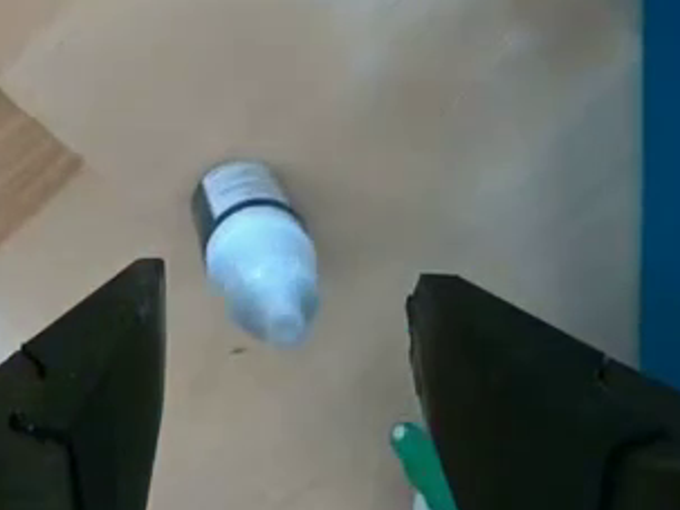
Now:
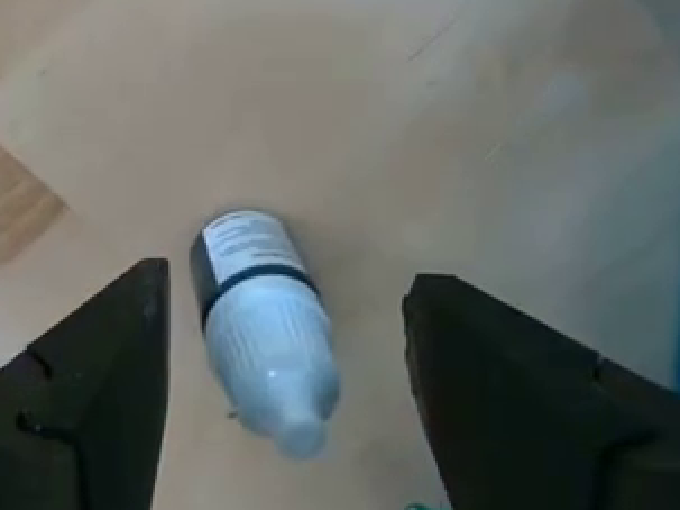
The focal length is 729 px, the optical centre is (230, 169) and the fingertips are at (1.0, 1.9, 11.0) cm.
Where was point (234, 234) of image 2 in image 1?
[229, 179]
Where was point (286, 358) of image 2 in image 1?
[272, 269]
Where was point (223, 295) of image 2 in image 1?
[219, 225]
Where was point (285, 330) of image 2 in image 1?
[272, 249]
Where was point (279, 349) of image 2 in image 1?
[266, 263]
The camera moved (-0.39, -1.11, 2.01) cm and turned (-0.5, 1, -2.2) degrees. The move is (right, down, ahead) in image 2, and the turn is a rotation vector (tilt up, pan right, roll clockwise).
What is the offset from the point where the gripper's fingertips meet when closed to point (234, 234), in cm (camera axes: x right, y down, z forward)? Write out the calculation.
In image 1: (229, 179)
Lens distortion: small
Corrected for the turn = (229, 179) rotated by (0.5, -1, 2.2) degrees = (216, 172)
Disparity in y = 172 - 234 = -62 px
Pixels from centre = 172 - 169 = 3 px
Depth = (focal length · move down - pixels from centre · move ahead) / disparity = (729 · (-1.11) - 3 · 2.01) / (-62) = (-809.19 - 6.03) / (-62) = -815.22 / (-62) = 13.1 cm
Right of the camera = (x - centre x) · depth / focal length = (234 - 230) · 13.1 / 729 = 0.1 cm
Down from the camera = (y - centre y) · depth / focal length = (234 - 169) · 13.1 / 729 = 1.2 cm
Offset = (right, down, depth) - fingertips = (0.1, 1.2, 13.1) - (1.0, 1.9, 11.0) = (-0.9, -0.7, 2.1) cm
Between the fingers? no
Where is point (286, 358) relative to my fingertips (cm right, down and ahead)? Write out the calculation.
In image 1: (272, 269)
Lens distortion: small
Corrected for the turn = (272, 269) rotated by (0.5, -1, 2.2) degrees = (255, 264)
Disparity in y = 264 - 358 = -94 px
Pixels from centre = 264 - 169 = 95 px
Depth = (focal length · move down - pixels from centre · move ahead) / disparity = (729 · (-1.11) - 95 · 2.01) / (-94) = (-809.19 - 190.95) / (-94) = -1000.14 / (-94) = 10.6 cm
Right of the camera = (x - centre x) · depth / focal length = (286 - 230) · 10.6 / 729 = 0.8 cm
Down from the camera = (y - centre y) · depth / focal length = (358 - 169) · 10.6 / 729 = 2.7 cm
Offset = (right, down, depth) - fingertips = (0.8, 2.7, 10.6) - (1.0, 1.9, 11.0) = (-0.2, 0.8, -0.4) cm
Between the fingers? yes
